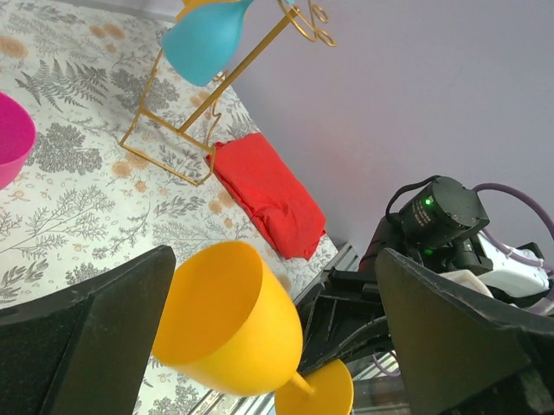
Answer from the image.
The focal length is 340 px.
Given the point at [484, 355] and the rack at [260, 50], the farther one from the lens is the rack at [260, 50].
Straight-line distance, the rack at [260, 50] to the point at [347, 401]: 44 cm.
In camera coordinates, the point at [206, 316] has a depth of 20 cm.
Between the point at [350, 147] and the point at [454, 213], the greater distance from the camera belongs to the point at [350, 147].
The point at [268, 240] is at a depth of 69 cm.
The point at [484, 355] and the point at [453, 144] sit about 74 cm from each other.
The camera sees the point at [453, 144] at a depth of 72 cm.
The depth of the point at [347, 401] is 27 cm.
